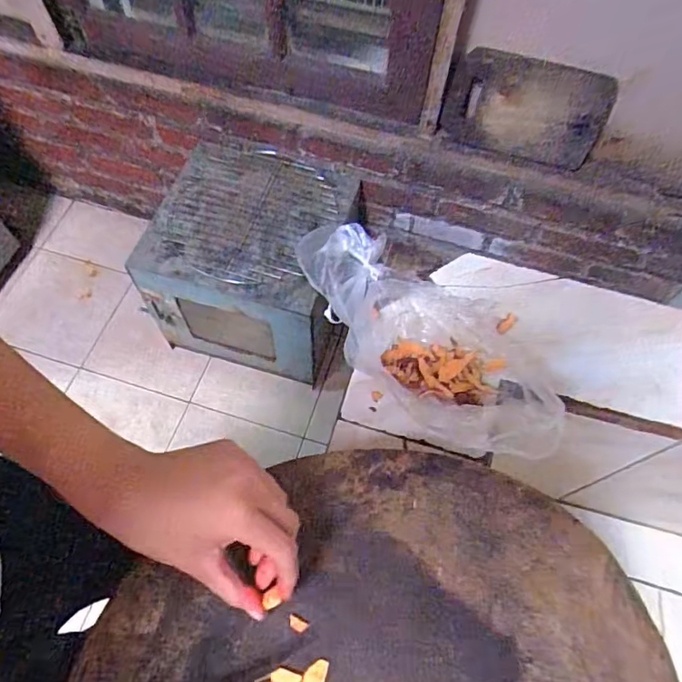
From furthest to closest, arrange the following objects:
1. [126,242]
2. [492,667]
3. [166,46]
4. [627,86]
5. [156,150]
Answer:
[126,242], [156,150], [166,46], [627,86], [492,667]

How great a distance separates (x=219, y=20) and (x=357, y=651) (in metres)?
1.11

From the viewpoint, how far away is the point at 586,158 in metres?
1.05

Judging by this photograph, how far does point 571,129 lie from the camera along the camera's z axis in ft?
3.30

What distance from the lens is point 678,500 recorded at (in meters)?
0.60

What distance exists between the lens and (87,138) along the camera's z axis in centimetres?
129.3

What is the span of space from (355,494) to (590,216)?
101.0 centimetres

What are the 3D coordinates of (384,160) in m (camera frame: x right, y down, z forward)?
(0.097, -0.406, 1.161)

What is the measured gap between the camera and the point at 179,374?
4.567 ft

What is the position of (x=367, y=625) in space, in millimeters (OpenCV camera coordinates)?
(17, 179, 324)

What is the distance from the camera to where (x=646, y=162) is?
3.424 feet

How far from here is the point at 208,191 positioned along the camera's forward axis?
3.709ft

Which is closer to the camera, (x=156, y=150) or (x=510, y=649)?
(x=510, y=649)

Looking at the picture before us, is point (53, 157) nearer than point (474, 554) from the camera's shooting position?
No

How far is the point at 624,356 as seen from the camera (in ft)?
1.62

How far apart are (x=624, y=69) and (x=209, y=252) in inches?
33.80

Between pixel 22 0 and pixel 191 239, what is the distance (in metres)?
0.56

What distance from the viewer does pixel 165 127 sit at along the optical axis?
1.19 meters

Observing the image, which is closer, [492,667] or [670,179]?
[492,667]

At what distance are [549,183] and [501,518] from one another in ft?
3.06

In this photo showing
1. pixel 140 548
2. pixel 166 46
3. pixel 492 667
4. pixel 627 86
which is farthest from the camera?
pixel 166 46

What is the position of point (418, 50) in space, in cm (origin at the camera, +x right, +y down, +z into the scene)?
(15.5, -58.2, 103.0)

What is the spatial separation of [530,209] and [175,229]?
774mm
